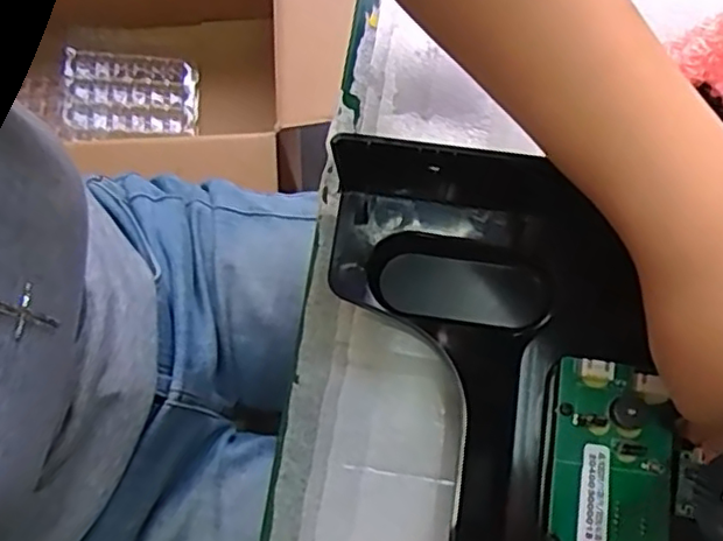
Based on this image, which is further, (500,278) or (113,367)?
(113,367)

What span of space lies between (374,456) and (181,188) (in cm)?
34.9

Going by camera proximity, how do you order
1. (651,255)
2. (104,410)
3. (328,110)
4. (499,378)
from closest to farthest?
(651,255), (499,378), (104,410), (328,110)

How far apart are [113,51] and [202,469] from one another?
36.25 inches

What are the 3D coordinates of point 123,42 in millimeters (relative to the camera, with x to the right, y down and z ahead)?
(-416, -398, 1229)

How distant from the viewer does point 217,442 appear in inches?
20.87

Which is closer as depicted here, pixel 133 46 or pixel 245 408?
pixel 245 408

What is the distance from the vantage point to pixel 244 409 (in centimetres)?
56.6

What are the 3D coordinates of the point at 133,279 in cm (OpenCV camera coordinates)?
(-15.4, 0.6, 47.6)

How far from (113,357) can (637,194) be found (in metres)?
0.35

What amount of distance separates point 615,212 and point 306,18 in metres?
0.75

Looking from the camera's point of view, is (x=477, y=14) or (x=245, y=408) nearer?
(x=477, y=14)

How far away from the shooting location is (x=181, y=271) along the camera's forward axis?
512 mm

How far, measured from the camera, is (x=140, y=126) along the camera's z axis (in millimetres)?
1183

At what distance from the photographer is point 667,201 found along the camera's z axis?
0.688ft

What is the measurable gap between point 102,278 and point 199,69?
35.63 inches

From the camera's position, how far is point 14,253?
0.30 meters

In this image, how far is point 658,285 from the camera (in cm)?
22.1

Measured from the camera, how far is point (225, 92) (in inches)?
50.94

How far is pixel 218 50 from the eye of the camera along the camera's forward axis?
1282mm

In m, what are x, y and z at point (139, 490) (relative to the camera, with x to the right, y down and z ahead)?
(-0.149, 0.148, 0.473)

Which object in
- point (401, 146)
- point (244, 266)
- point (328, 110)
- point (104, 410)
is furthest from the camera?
point (328, 110)

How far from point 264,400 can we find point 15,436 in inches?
10.24
